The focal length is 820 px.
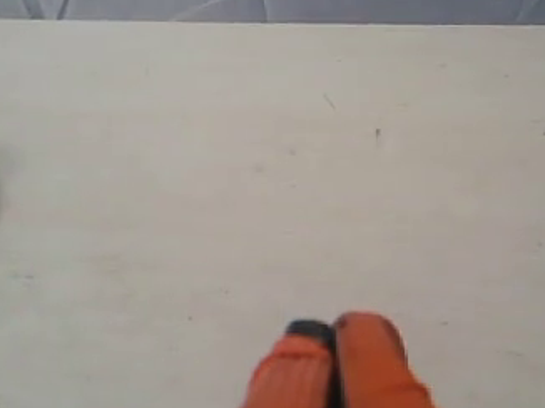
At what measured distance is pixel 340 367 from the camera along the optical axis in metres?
0.10

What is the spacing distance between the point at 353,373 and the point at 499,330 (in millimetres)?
292

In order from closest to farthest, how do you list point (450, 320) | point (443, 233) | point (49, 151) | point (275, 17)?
1. point (450, 320)
2. point (443, 233)
3. point (49, 151)
4. point (275, 17)

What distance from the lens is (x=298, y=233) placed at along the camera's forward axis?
1.479 feet

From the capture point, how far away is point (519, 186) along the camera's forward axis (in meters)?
0.46

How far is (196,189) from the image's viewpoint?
49.8 centimetres

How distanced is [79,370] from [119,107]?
0.25 m

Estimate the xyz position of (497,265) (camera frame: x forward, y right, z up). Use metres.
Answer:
(0.409, 0.113, -0.031)

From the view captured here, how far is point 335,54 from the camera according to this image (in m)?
0.63

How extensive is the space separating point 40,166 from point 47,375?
0.617 ft

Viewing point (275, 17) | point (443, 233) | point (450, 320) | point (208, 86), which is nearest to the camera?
point (450, 320)

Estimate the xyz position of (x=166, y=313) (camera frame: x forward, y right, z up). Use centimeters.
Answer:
(41.1, -5.1, -5.3)

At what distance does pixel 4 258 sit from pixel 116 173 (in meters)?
0.09

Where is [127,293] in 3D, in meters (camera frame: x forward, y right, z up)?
(0.427, -0.072, -0.045)

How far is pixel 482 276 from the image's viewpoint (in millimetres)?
403

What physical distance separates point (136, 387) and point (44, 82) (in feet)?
1.11

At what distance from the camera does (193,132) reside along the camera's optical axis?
555 millimetres

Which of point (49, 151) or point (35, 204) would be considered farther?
point (49, 151)

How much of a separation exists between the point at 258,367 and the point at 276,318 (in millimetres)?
40

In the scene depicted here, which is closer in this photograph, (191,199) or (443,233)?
(443,233)

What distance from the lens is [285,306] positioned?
1.325 ft

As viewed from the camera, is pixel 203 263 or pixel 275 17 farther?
pixel 275 17

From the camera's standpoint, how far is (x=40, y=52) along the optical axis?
2.270 feet
